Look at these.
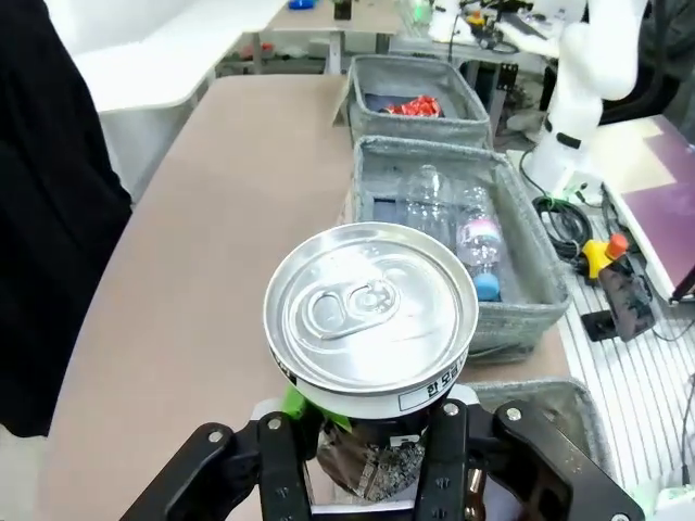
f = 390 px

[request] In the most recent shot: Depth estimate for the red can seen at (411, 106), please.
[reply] 68.8 cm
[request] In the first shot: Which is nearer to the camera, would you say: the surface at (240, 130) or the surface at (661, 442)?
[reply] the surface at (661, 442)
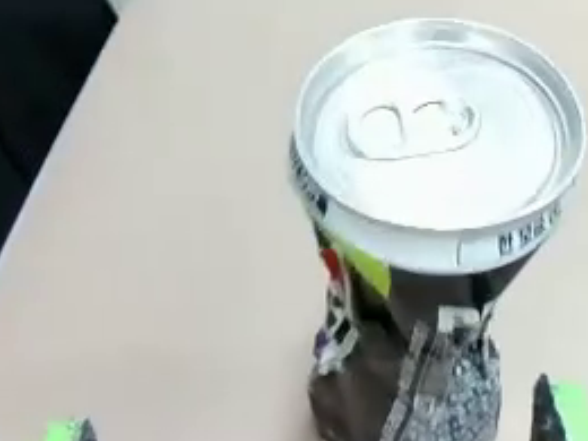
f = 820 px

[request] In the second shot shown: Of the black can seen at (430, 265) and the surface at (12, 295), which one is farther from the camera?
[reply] the surface at (12, 295)
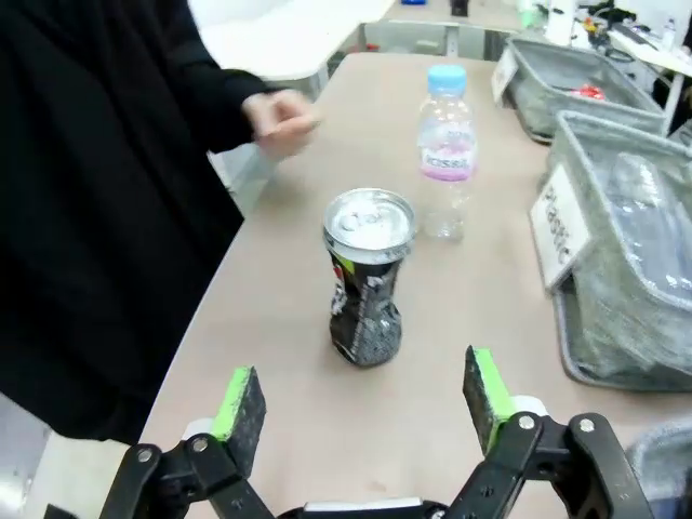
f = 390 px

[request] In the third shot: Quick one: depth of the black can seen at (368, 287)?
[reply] 22.6 cm
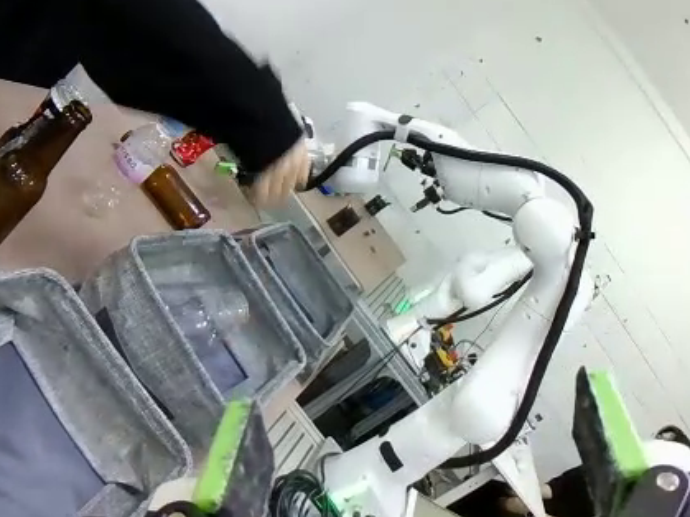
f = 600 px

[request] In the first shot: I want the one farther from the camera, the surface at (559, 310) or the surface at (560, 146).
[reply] the surface at (560, 146)
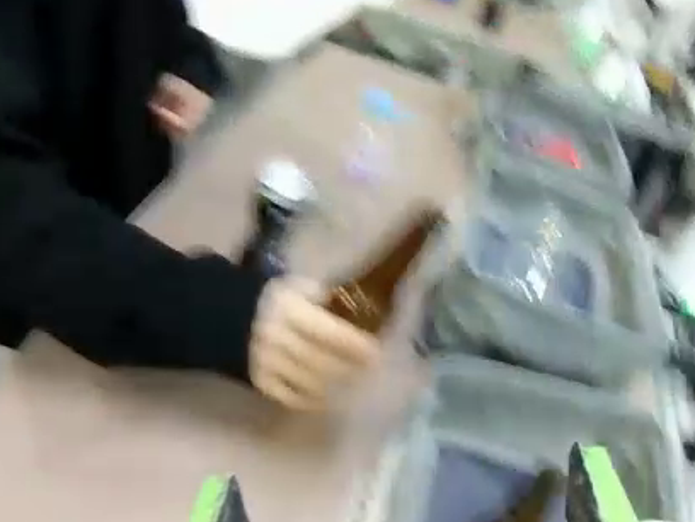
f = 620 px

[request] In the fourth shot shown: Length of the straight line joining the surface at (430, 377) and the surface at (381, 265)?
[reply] 54.0 cm
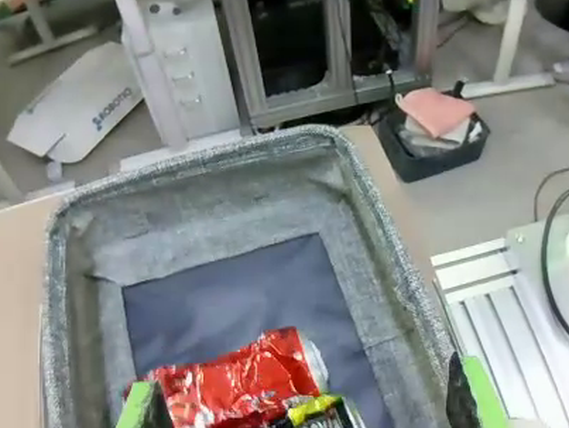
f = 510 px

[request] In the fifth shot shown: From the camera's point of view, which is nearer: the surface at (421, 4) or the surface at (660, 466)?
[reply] the surface at (660, 466)
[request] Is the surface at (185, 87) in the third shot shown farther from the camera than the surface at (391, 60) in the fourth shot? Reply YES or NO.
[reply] NO
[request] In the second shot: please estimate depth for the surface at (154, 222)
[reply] 30.8 cm
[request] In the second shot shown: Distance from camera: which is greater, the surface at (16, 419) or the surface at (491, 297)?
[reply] the surface at (16, 419)
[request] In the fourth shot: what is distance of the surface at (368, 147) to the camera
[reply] 111.4 cm
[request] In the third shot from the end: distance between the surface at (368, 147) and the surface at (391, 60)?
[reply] 244.7 cm
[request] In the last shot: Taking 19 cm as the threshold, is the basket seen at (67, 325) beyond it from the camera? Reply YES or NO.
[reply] YES
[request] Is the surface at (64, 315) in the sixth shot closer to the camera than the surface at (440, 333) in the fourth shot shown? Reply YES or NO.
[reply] YES
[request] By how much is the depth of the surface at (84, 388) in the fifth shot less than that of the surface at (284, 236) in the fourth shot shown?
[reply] 70.6 cm
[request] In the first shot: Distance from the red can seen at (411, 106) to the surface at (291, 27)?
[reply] 109.4 cm
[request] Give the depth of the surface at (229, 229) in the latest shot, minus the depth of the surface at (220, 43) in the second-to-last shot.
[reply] -71.0 cm
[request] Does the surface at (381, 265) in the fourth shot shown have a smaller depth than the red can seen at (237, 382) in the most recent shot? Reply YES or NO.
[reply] NO
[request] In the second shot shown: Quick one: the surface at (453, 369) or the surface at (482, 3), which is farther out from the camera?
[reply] the surface at (482, 3)
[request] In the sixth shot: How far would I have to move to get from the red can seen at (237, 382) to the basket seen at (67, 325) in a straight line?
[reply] 11.5 cm
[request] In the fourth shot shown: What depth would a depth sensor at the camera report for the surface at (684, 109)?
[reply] 276.6 cm
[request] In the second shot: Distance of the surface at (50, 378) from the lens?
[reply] 27.2 cm
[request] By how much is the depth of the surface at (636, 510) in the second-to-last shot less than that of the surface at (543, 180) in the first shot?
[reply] 34.3 cm
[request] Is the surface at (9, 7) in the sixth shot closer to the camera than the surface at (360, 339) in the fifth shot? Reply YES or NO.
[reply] NO
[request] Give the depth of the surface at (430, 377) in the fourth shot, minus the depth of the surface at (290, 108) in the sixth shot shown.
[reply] 52.9 cm
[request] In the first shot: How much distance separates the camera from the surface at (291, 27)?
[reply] 144.0 cm
